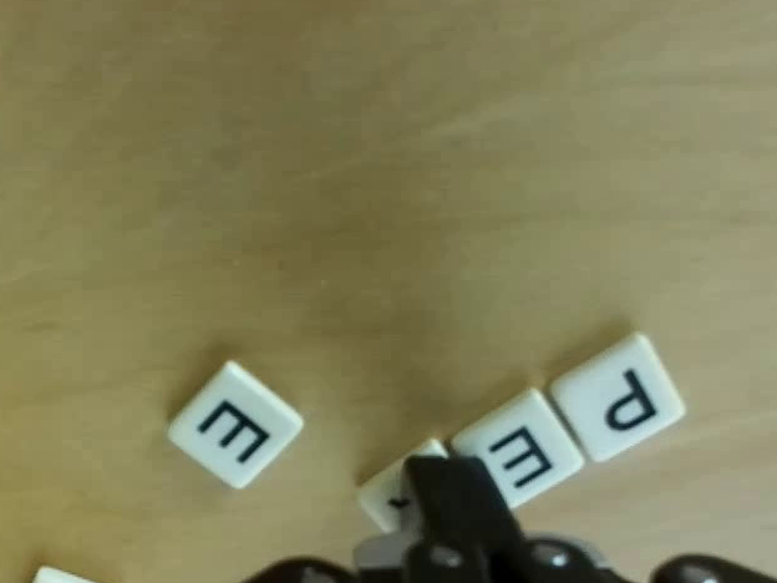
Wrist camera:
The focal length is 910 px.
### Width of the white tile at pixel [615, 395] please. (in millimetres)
Best guess: 19 millimetres.

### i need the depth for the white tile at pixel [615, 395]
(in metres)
The depth is 0.166 metres.

